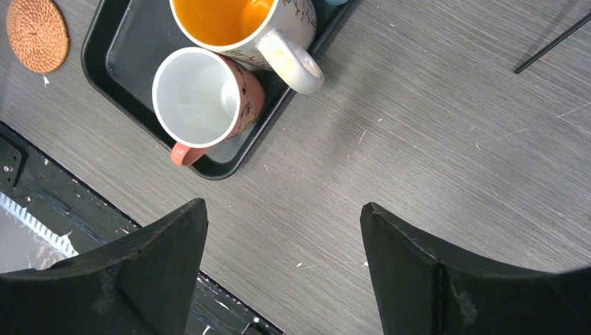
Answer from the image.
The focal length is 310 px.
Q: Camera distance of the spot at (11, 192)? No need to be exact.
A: 19 in
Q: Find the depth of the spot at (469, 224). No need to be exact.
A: 13 in
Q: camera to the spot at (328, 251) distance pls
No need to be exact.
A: 14 in
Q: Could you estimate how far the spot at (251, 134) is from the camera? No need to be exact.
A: 14 in
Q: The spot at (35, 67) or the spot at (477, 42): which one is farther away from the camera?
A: The spot at (35, 67)
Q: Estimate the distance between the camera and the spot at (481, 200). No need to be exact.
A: 12 in
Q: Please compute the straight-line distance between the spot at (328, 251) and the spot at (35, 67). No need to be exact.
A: 18 in
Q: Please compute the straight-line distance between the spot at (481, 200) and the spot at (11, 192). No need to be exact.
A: 26 in
